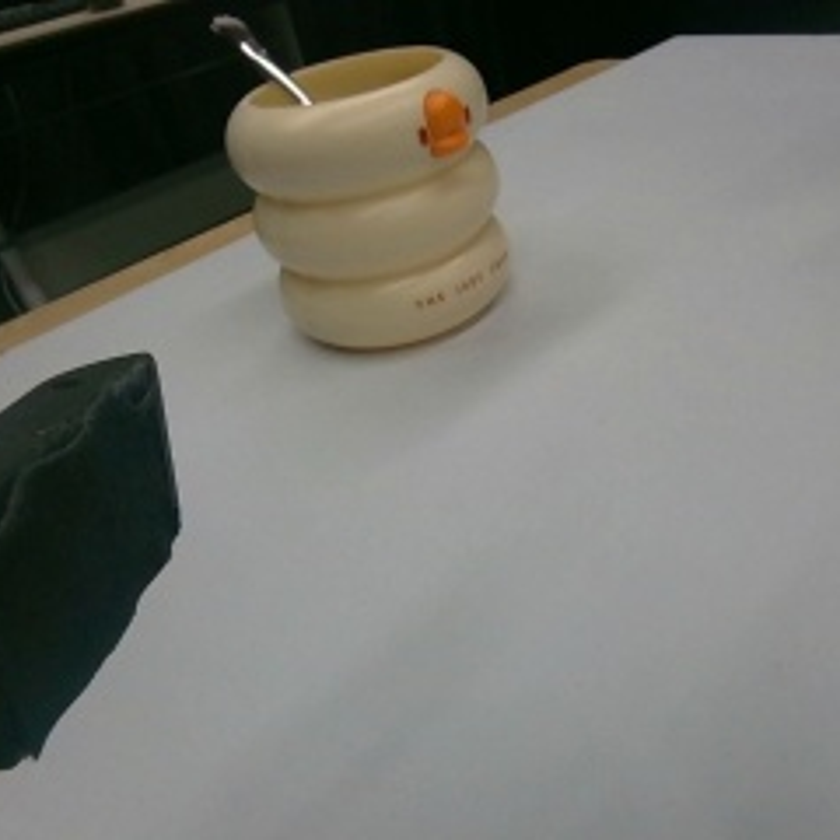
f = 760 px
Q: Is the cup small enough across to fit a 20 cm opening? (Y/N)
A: Y.
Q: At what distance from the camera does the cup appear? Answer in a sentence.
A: Looking through the camera, the cup is about 26.3 cm away.
